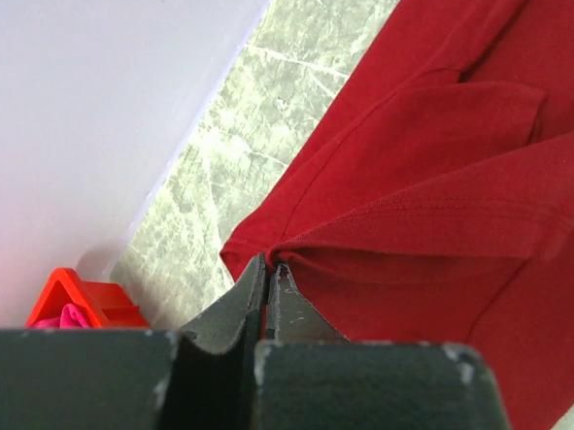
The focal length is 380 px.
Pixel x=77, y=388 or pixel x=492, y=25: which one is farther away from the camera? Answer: pixel x=492, y=25
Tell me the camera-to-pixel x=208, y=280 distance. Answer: 40.1 centimeters
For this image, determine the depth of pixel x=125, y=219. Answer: 46.6 centimeters
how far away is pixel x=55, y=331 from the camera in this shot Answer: 3.4 centimeters
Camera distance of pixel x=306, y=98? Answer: 37.3 centimeters
